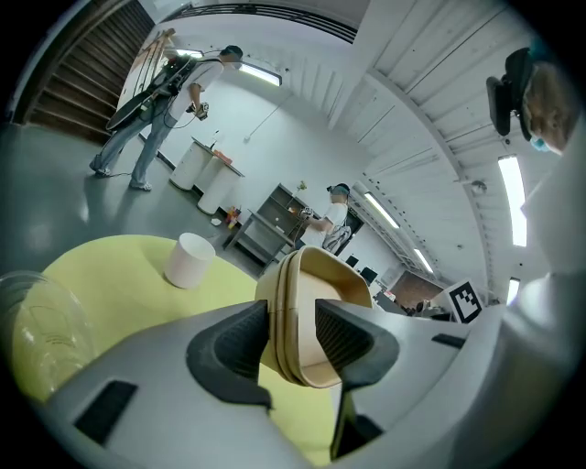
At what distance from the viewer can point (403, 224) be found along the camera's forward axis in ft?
9.73

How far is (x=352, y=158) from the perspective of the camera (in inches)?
81.25

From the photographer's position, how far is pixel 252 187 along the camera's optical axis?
204.4 cm

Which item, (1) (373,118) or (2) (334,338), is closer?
(2) (334,338)

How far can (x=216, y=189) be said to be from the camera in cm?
161.0

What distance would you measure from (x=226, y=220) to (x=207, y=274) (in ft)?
6.04

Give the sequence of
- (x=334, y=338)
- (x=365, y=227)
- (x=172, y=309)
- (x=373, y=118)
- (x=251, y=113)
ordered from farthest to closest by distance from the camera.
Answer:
(x=365, y=227) > (x=251, y=113) > (x=373, y=118) > (x=172, y=309) > (x=334, y=338)

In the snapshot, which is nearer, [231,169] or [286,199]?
[231,169]

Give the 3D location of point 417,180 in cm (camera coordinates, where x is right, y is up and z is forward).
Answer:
(203.7, 89.4, 174.2)

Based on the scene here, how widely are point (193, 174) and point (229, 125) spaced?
1.07 metres

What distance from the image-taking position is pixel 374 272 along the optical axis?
3008mm

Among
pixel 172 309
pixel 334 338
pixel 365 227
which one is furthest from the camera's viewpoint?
pixel 365 227

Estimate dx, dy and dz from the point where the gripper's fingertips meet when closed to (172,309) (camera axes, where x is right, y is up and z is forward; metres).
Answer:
(-0.214, -0.074, 0.067)

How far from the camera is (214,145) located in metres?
1.87

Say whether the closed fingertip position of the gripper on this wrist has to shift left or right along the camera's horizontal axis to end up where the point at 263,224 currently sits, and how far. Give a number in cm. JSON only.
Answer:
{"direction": "left", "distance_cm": 39.4}

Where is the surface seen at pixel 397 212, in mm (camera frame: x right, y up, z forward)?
(2570, 548, 2910)

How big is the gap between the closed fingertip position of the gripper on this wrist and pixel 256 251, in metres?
2.11

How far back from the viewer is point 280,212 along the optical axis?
2105 mm

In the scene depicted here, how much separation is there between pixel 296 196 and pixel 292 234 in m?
0.60

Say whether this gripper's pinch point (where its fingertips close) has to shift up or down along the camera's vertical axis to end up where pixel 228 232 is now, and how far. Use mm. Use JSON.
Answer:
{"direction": "up", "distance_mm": 94}

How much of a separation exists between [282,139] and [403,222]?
3335 mm

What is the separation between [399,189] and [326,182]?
1.57 meters

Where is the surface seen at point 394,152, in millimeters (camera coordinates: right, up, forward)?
(1550, 1270, 1661)

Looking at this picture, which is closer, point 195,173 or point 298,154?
point 195,173

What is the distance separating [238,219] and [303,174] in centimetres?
123.9

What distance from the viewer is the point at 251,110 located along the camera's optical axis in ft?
6.07

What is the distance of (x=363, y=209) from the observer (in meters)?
3.68
